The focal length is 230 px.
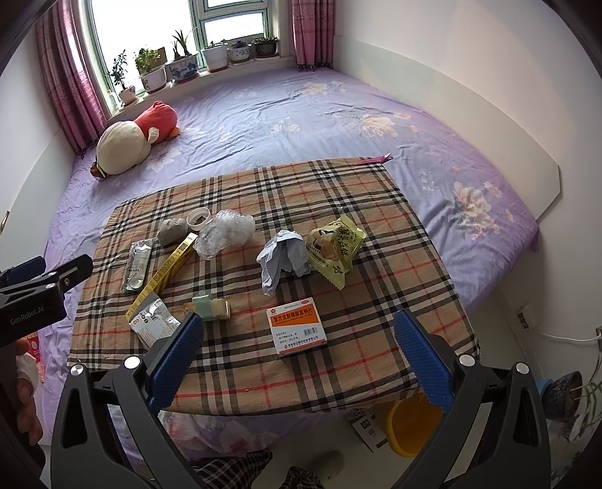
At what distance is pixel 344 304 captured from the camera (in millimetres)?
245

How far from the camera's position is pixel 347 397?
185 mm

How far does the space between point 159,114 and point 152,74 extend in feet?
2.060

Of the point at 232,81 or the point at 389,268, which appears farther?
the point at 232,81

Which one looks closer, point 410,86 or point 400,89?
point 410,86

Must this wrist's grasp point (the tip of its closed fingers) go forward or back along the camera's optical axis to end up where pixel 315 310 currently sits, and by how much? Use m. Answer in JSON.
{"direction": "forward", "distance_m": 0.097}

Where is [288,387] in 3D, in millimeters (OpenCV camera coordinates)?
(-12, 135, 195)

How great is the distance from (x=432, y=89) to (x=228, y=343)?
1.362m

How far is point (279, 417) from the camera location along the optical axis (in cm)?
37.7

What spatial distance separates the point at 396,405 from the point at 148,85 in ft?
6.966

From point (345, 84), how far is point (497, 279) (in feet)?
4.780

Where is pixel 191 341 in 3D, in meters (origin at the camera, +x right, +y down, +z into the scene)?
(-0.050, 0.043, 0.091)

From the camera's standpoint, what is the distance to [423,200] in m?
0.681

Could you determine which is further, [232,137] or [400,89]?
[400,89]

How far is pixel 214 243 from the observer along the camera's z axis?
0.281 meters

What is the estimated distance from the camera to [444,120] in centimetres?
89.8

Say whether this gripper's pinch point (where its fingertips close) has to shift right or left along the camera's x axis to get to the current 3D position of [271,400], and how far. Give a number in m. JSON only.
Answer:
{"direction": "left", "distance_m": 0.029}

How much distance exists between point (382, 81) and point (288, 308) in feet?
5.033

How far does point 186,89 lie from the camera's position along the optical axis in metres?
1.228

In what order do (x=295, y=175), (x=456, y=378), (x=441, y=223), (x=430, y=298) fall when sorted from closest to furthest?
1. (x=456, y=378)
2. (x=430, y=298)
3. (x=295, y=175)
4. (x=441, y=223)

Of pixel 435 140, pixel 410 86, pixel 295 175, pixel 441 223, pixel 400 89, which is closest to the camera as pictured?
pixel 295 175

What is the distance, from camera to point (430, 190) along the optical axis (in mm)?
707

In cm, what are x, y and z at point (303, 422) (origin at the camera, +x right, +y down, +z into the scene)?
(0.7, 37.4, 39.2)

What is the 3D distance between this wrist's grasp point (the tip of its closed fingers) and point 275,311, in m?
0.106

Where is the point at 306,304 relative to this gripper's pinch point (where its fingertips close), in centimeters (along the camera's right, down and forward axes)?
(0.5, 2.1, 10.2)

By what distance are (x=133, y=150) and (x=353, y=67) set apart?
1518 mm

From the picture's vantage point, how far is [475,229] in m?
0.606
